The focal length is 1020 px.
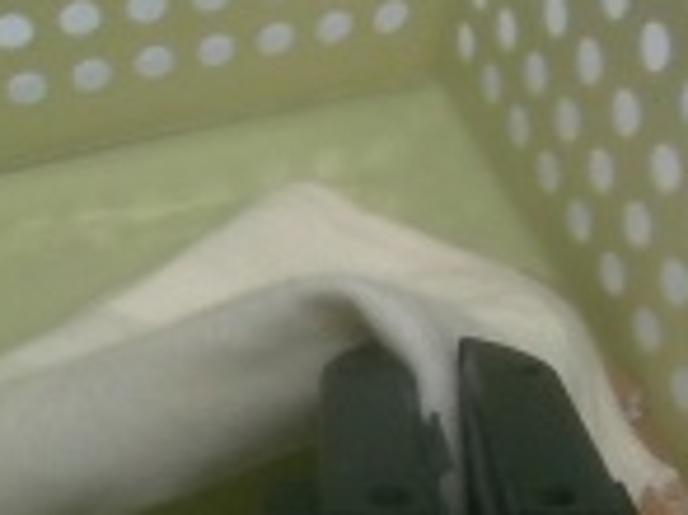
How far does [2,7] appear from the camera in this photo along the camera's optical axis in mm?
220

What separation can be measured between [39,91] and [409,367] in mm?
162

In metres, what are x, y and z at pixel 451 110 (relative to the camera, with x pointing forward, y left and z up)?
(0.264, -0.027, 0.037)

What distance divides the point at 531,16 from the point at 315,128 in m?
0.063

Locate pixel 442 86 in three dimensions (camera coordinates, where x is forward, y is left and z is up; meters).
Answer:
(0.268, -0.025, 0.043)

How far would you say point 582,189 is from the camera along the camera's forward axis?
21.7 cm

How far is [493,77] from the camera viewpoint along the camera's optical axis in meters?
0.244

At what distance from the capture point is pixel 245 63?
25.1cm

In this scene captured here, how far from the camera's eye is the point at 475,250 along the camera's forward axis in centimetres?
23.9

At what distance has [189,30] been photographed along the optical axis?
0.786 feet

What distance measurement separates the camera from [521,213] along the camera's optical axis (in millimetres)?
242

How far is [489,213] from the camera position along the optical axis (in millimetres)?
246

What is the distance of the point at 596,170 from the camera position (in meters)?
0.211

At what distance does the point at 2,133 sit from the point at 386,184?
0.299ft

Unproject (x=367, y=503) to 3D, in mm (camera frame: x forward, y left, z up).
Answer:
(78, -2, -19)
